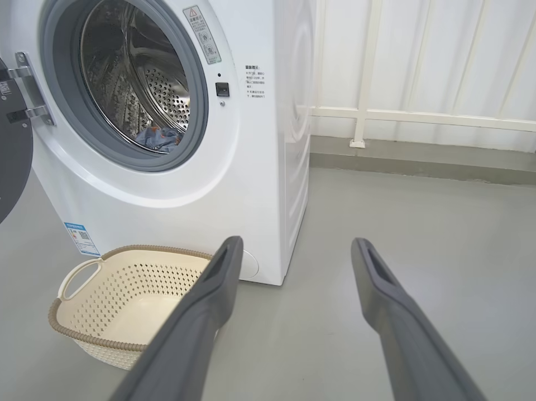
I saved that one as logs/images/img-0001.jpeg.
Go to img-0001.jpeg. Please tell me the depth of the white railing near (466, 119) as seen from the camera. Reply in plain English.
Depth: 110.5 centimeters.
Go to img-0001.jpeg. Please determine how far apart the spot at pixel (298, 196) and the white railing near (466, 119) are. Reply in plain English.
Estimated: 91.0 centimeters.
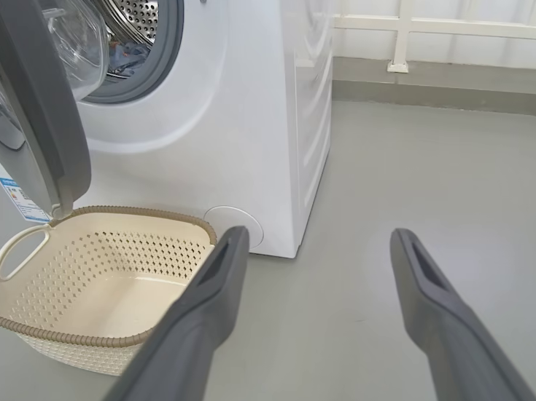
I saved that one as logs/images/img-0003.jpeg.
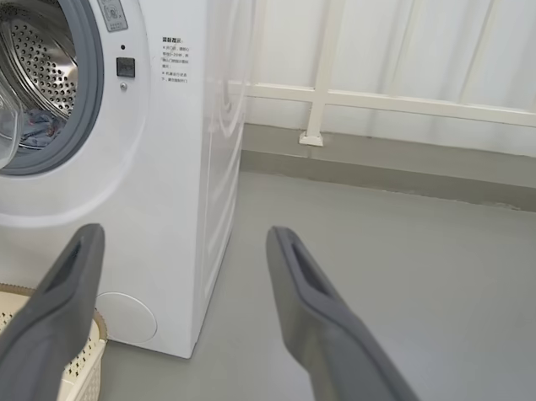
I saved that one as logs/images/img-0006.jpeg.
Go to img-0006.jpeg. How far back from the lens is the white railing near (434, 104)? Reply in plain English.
Maybe 129.4 centimeters.
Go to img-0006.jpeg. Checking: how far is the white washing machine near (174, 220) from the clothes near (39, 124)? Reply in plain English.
Around 31.4 centimeters.
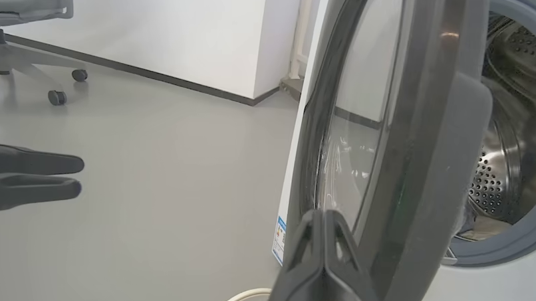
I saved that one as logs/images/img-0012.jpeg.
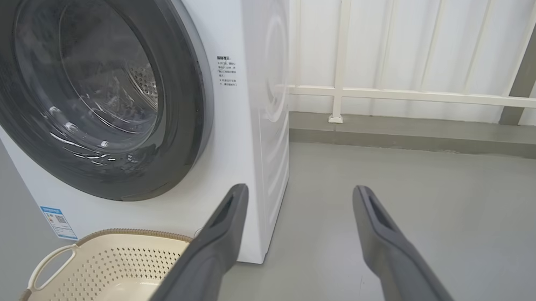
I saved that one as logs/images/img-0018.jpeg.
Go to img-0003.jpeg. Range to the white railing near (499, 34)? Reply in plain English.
102.9 centimeters from the camera.
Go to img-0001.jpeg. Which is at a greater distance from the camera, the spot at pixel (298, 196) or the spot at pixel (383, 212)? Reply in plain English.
The spot at pixel (383, 212) lies farther out.
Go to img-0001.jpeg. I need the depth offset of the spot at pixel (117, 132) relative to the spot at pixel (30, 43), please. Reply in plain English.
Looks like 13.4 centimeters.
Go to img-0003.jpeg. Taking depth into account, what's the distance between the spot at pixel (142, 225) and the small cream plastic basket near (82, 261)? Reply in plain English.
Roughly 12.2 centimeters in a straight line.
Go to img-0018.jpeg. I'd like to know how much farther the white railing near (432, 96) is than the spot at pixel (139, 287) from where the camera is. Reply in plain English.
Roughly 53.2 centimeters.
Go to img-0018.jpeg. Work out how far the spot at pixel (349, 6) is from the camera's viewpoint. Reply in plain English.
About 105.2 centimeters.
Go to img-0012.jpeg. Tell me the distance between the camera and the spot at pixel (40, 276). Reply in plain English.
I'd estimate 65.9 centimeters.
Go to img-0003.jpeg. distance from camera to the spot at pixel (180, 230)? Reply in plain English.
Close to 59.7 centimeters.
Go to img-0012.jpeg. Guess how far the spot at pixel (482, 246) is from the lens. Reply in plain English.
33.2 centimeters, roughly.
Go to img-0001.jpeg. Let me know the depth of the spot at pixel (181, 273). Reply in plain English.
It's about 63.4 centimeters away.
